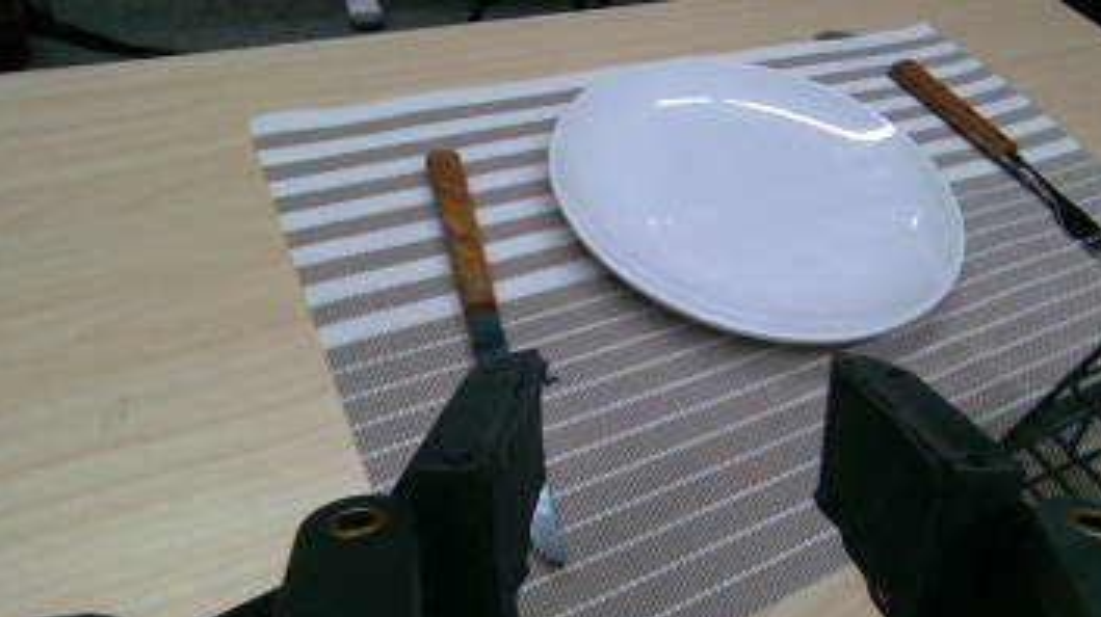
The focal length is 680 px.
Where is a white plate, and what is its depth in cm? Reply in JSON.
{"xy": [753, 194], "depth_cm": 33.7}
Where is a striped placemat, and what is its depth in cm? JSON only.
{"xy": [681, 409], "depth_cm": 26.1}
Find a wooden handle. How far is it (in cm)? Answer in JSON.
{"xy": [909, 70], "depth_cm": 42.8}
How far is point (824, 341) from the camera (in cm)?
26.8
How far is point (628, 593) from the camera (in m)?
0.216
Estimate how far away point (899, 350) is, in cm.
29.5
